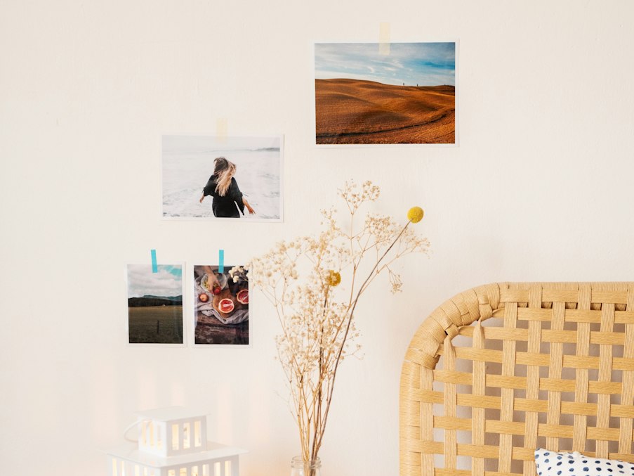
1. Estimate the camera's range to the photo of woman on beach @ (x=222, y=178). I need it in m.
Around 1.465 m.
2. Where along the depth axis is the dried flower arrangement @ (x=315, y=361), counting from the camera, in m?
Around 1.405 m.
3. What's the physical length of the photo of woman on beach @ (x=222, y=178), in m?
Around 0.156 m.
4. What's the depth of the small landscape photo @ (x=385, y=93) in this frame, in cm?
Around 145.3 cm.
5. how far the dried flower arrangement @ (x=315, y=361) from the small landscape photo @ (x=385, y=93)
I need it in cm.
Around 35.8 cm.
